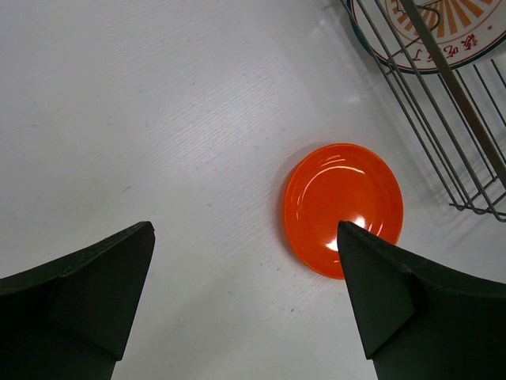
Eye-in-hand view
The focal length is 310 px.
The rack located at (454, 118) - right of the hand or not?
yes
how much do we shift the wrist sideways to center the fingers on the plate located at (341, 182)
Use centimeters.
right 11 cm
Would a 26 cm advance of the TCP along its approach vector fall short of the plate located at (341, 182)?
no
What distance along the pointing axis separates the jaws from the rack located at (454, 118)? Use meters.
0.25 m
